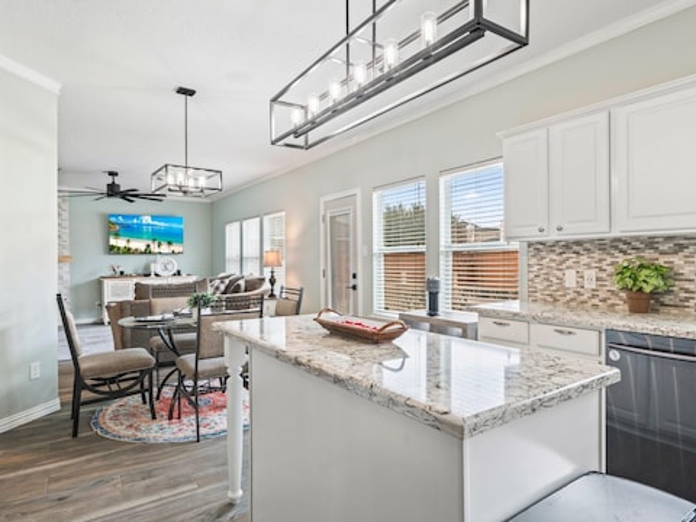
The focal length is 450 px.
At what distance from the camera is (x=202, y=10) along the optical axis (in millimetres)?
2675

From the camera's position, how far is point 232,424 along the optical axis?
231cm

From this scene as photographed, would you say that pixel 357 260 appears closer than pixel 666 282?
No

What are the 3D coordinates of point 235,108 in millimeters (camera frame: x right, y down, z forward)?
(-1057, -1450, 4336)

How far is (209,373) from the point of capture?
3.17m

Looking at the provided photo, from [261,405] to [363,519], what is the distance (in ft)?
2.42

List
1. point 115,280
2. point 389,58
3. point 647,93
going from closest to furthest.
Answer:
1. point 389,58
2. point 647,93
3. point 115,280

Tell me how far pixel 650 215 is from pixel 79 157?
684 centimetres

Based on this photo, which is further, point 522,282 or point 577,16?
point 522,282

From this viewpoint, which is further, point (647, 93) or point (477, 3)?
point (647, 93)

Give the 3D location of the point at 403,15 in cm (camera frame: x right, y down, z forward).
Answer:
(34, -147, 268)

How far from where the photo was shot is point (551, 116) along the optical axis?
289 cm

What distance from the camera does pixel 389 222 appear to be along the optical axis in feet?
16.0

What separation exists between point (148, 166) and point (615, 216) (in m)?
6.48

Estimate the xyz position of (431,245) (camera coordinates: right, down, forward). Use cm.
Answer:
(80, -14, 425)

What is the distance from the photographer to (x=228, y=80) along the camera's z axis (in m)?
3.68

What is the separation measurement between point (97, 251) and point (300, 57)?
7.79 m

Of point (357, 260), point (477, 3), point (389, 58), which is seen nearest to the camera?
point (477, 3)

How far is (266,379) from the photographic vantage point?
5.80 ft

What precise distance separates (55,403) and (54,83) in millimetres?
2590

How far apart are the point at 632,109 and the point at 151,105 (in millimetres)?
3950

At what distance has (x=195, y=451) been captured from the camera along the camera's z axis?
2957 mm

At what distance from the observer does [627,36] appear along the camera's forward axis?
107 inches
